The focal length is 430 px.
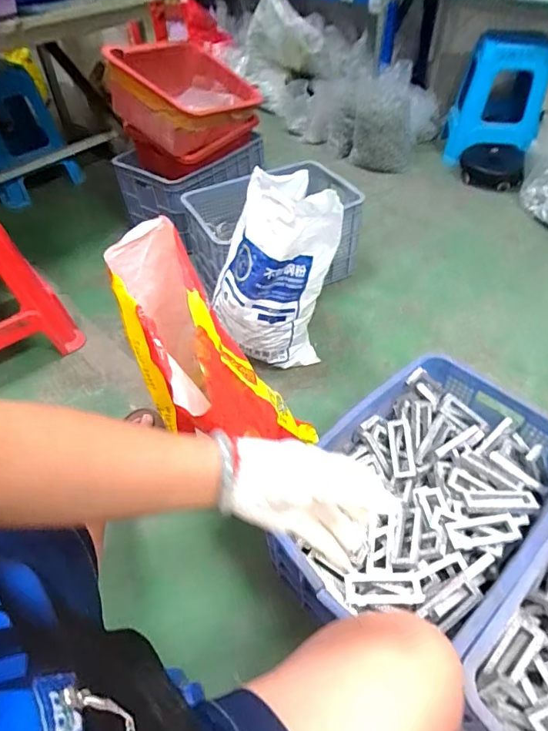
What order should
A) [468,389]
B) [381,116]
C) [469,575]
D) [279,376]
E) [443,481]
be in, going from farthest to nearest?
[381,116] > [279,376] > [468,389] > [443,481] > [469,575]

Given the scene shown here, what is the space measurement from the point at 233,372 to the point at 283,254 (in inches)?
17.51

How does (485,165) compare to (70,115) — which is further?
(70,115)

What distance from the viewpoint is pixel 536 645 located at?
1.977 ft

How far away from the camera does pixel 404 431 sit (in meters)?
0.848

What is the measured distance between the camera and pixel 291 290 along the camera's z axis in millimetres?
1110

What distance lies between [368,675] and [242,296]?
88.0cm

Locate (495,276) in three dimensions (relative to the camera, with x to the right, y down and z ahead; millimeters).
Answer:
(789, -314, 1522)

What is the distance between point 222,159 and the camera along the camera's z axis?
1602 millimetres

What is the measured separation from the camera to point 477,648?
54.9 centimetres

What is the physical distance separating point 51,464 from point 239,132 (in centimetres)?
155.7

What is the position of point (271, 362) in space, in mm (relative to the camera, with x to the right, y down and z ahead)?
(-8, -8, 1230)

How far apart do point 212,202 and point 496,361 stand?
1073 millimetres

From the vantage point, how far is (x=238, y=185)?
1.506 metres

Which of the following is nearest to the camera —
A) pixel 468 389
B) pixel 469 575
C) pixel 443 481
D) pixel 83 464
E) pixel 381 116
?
pixel 83 464

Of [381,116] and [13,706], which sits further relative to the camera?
[381,116]

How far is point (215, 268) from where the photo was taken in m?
1.347

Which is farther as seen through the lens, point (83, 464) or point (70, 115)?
point (70, 115)

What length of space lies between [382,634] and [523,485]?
0.500 m

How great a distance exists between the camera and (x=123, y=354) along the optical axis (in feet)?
4.447

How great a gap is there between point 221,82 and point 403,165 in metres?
0.947

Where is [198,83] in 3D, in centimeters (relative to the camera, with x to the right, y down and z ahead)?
(-29.1, -108.0, 168.3)

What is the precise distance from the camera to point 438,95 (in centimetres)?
224.9
